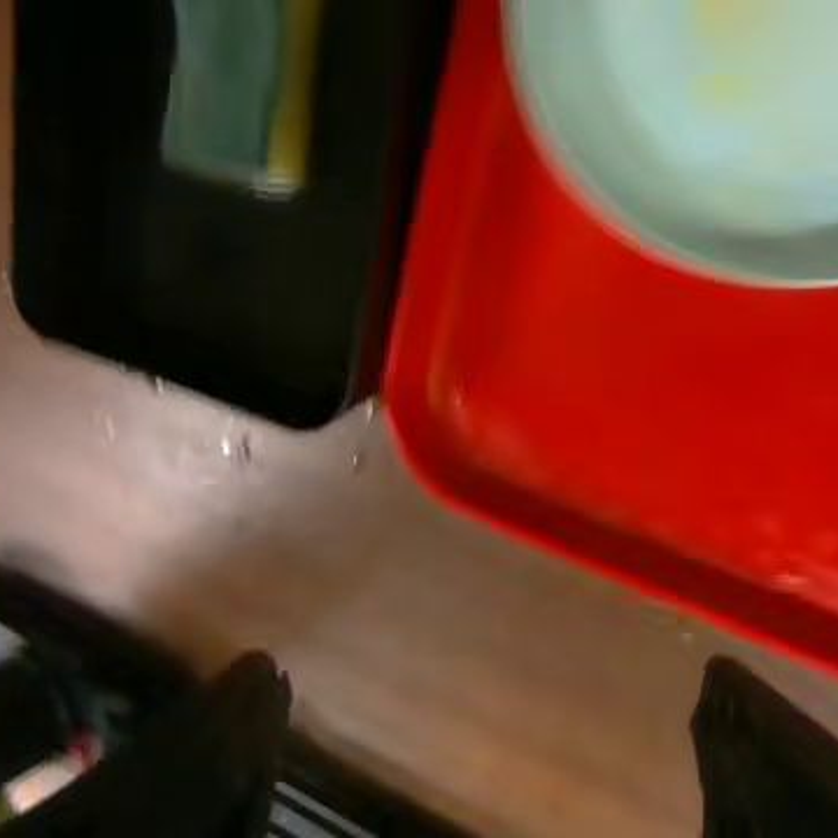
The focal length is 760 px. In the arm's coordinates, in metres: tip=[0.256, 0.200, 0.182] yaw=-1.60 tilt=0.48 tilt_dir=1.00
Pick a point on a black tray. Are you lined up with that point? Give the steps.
Black tray: pixel (208, 282)
Spot straight below the gripper: (708, 423)
Gap right in the image ≈ -0.226 m
Gap up in the image ≈ 0.047 m
Image right, in the arm's axes = (cos(yaw), sin(yaw)) = (cos(-1.60), sin(-1.60)) = (-0.029, -1.000)
Image up, in the arm's axes = (-sin(yaw), cos(yaw)) = (1.000, -0.029)
Move = gap right × image right + gap up × image up = -0.226 × (-0.029, -1.000) + 0.047 × (1.000, -0.029) = (0.054, 0.225) m
New position = tip + move = (0.256, 0.200) + (0.054, 0.225) = (0.310, 0.425) m
Length of the move = √(0.054² + 0.225²) = 0.231 m
Lined up (within 0.02 m)? 0.231 ≥ 0.02, so no
